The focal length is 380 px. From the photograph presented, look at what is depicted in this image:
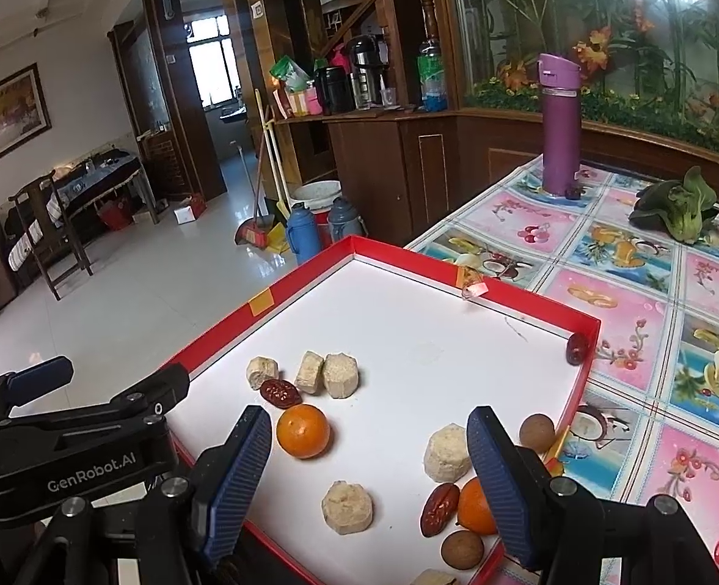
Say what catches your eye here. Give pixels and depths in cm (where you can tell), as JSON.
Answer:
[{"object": "table", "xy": [709, 327]}, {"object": "red tray", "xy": [569, 425], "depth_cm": 18.4}, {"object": "planted glass wall", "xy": [678, 22]}]

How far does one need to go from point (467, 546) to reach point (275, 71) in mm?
2051

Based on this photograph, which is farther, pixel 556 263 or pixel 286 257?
pixel 286 257

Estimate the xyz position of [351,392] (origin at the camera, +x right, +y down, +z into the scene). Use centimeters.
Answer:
(-0.6, 6.9, 25.3)

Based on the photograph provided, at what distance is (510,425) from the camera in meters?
0.22

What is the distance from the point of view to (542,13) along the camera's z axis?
970mm

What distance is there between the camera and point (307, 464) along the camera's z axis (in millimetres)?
215

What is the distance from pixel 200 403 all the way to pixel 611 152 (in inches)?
53.91

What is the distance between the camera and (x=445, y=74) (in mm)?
1307

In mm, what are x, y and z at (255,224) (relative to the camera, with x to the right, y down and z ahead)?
(-657, -431, 2290)

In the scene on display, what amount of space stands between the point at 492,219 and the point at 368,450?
35.3cm

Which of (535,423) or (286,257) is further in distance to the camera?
(286,257)

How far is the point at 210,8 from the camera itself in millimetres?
3709

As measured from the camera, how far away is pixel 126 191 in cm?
333.4

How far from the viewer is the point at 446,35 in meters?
1.21

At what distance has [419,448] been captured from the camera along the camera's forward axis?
21.6 centimetres

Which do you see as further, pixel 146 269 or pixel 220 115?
pixel 220 115

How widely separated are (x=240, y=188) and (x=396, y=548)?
12.092 ft
